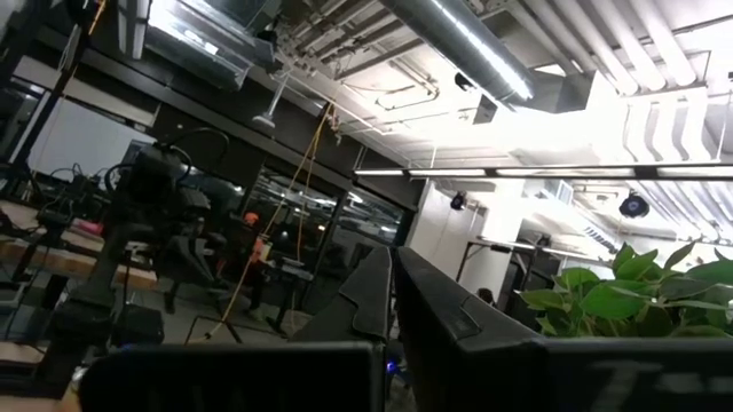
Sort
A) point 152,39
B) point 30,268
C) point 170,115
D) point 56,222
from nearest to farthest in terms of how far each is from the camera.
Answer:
point 30,268
point 56,222
point 152,39
point 170,115

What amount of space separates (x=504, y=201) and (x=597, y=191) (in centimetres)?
102.1

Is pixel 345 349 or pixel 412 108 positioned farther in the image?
pixel 412 108

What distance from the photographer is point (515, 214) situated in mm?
4495

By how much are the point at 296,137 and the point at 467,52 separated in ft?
9.310

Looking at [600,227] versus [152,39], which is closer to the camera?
[152,39]

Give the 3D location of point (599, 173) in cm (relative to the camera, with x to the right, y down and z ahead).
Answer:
(154.7, -20.5, 246.0)

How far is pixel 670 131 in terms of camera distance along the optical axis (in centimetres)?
224.3

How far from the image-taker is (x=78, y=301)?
0.602 meters

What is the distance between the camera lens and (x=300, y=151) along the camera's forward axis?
4520 mm

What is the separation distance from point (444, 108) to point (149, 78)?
3.022m

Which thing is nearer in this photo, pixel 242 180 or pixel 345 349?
pixel 345 349

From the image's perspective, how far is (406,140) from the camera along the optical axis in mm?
4296

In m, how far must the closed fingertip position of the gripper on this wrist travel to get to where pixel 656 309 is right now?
0.182

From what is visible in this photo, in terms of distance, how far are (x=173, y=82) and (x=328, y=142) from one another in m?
1.799

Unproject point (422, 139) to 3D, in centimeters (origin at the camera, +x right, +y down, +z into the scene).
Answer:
(62.9, -72.4, 416.1)

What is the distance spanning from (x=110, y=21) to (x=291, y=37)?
1.902 meters

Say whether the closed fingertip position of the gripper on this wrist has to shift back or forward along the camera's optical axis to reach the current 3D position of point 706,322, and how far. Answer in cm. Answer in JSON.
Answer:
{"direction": "forward", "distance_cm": 7.8}

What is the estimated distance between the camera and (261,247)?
4.229 meters

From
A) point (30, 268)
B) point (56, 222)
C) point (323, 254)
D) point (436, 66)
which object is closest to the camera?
point (30, 268)

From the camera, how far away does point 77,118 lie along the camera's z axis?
3402mm

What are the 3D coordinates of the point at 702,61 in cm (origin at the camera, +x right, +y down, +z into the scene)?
(185.8, -78.8, 204.8)

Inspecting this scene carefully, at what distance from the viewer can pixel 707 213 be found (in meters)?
3.182

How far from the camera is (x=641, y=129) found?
2.313m

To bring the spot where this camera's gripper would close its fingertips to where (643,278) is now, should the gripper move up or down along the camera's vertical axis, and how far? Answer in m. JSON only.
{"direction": "down", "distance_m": 0.029}

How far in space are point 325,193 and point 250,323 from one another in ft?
5.573

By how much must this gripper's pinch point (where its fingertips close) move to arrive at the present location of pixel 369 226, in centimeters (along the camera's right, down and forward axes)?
(4.3, 25.6, 469.7)
